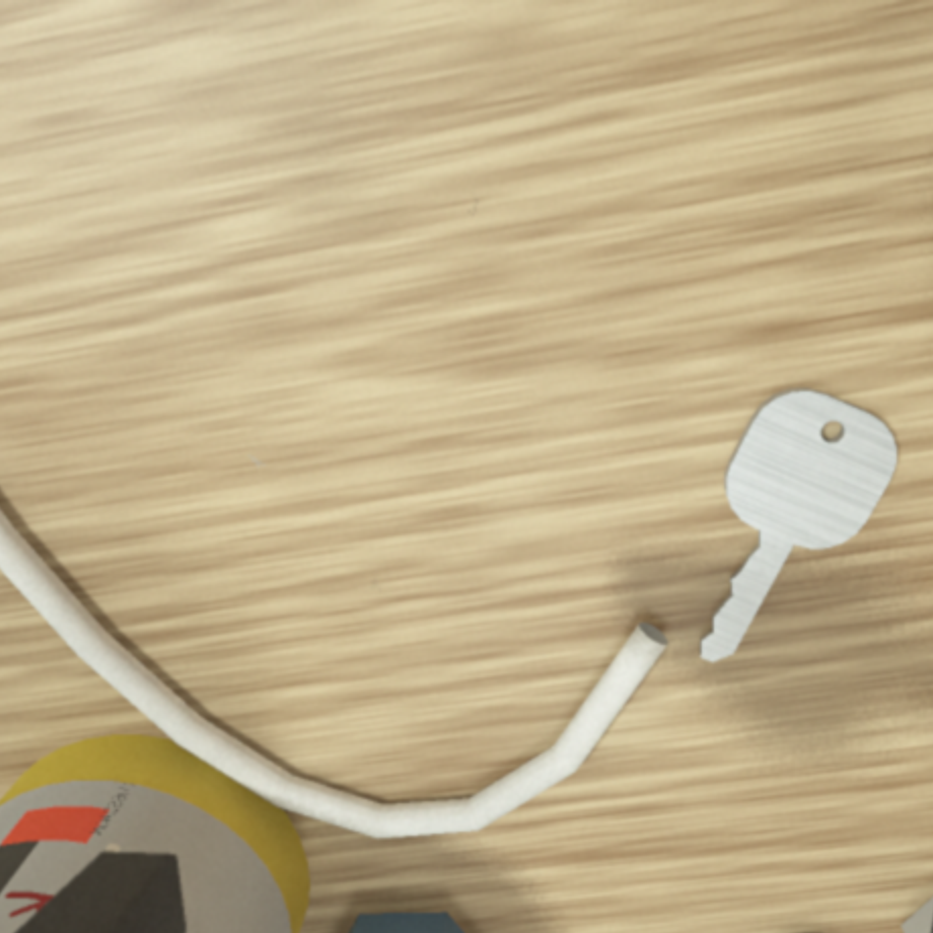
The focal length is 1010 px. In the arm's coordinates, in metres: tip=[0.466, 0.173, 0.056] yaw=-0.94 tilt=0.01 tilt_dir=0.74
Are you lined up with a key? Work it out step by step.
Key: at (798, 493)
Where the gripper would land: (564, 499)
Offset right in the image: about 0.040 m
Offset up in the image: about 0.003 m
Image right, in the arm's axes = (cos(yaw), sin(yaw)) = (cos(-0.94), sin(-0.94)) = (0.590, -0.808)
Image up, in the arm's axes = (-sin(yaw), cos(yaw)) = (0.808, 0.590)
Move = offset right * image right + offset up * image up = 0.040 * (0.590, -0.808) + 0.003 * (0.808, 0.590) = (0.026, -0.031) m
Target = tip + move = (0.466, 0.173) + (0.026, -0.031) = (0.492, 0.142) m
Length of the move = sqrt(0.026^2 + (-0.031)^2) = 0.040 m
Lined up (within 0.02 m)? 0.040 >= 0.02, so no
